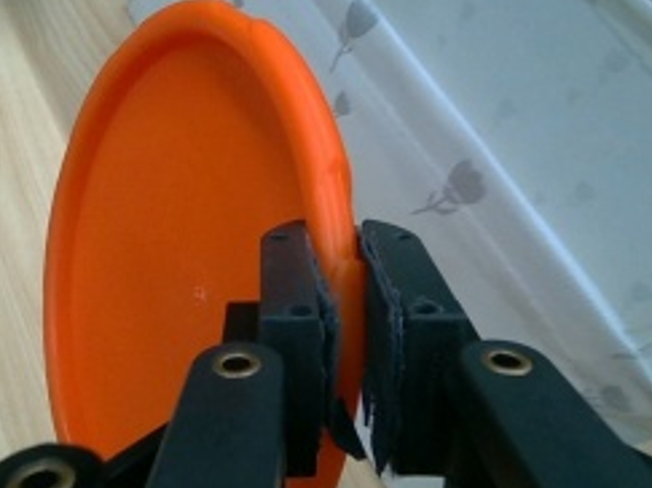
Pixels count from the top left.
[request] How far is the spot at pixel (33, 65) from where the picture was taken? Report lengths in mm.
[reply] 421
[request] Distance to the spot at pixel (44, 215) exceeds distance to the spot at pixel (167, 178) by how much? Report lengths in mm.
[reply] 165
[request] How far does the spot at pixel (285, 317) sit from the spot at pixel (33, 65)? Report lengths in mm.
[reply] 430
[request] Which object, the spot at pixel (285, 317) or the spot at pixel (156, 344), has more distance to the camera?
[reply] spot at pixel (156, 344)
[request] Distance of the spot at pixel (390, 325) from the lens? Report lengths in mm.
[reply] 81
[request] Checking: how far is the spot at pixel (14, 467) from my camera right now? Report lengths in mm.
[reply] 57
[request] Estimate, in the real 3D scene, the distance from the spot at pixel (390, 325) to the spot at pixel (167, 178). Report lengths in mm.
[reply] 134
